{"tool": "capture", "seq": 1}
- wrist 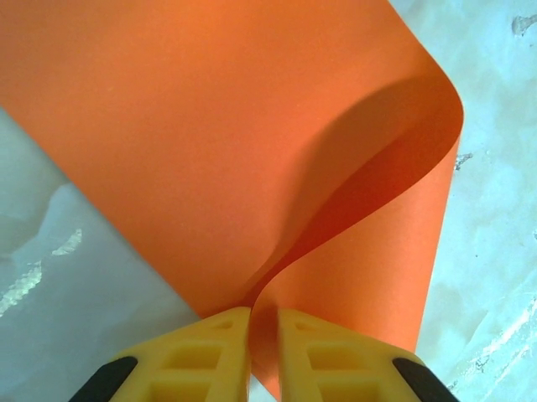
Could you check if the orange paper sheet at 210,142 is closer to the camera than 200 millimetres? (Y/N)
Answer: Y
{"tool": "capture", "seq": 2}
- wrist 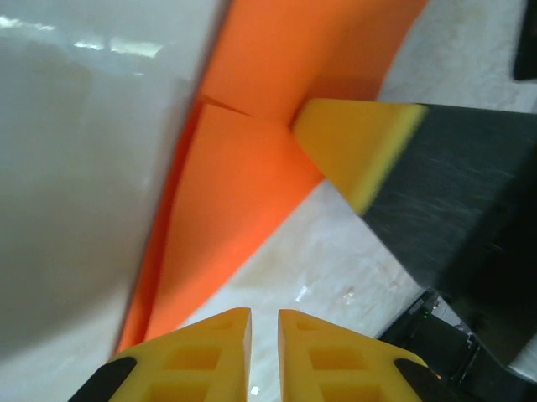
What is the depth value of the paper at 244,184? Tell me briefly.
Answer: Depth: 111 millimetres.
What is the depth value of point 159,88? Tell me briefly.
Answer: Depth: 79 millimetres.
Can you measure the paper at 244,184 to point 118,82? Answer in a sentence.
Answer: My estimate is 51 millimetres.
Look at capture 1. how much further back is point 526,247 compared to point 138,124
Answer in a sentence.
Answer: I'd say 50 millimetres.
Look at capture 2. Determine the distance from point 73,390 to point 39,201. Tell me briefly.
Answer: Roughly 62 millimetres.
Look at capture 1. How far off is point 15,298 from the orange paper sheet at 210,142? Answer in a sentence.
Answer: It comes to 58 millimetres.
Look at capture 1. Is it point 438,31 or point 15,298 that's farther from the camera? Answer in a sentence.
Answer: The farther one is point 438,31.
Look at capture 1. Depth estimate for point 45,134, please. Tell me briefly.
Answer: Approximately 73 millimetres.
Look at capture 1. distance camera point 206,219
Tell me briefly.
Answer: 86 millimetres or so.
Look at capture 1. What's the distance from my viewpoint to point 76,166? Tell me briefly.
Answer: 76 millimetres, roughly.
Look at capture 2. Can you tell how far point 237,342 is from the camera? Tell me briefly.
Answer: Approximately 70 millimetres.
